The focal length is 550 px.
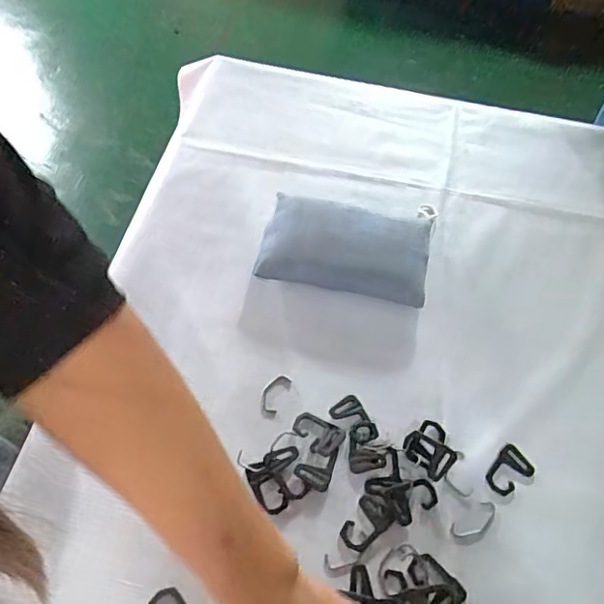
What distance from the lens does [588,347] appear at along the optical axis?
21.14 inches

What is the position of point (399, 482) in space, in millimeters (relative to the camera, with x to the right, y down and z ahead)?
(79, 147, 452)

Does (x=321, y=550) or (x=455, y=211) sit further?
(x=455, y=211)

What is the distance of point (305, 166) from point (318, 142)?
0.04 m

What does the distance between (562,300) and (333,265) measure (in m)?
0.24

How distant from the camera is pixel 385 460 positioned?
46.0cm

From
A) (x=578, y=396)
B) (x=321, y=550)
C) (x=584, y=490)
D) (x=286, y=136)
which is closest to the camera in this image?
(x=321, y=550)

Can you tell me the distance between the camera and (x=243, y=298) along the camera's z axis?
528mm

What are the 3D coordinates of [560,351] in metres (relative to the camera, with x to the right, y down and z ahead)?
(0.249, 0.048, 0.533)

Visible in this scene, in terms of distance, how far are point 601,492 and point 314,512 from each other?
0.802 feet

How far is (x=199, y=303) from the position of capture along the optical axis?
1.728 ft

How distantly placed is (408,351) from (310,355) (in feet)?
0.30

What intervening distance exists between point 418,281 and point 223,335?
0.642 ft

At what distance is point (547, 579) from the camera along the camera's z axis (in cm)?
42.1

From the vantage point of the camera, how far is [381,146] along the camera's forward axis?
0.66m

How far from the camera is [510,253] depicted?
0.59 meters

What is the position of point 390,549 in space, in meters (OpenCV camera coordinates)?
(0.068, 0.189, 0.424)

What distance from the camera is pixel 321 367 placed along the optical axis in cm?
50.5

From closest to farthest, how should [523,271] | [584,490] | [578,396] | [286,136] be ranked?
1. [584,490]
2. [578,396]
3. [523,271]
4. [286,136]

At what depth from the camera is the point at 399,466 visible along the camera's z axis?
0.46 meters

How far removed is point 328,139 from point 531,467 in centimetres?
41.9

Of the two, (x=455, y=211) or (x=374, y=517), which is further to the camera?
(x=455, y=211)
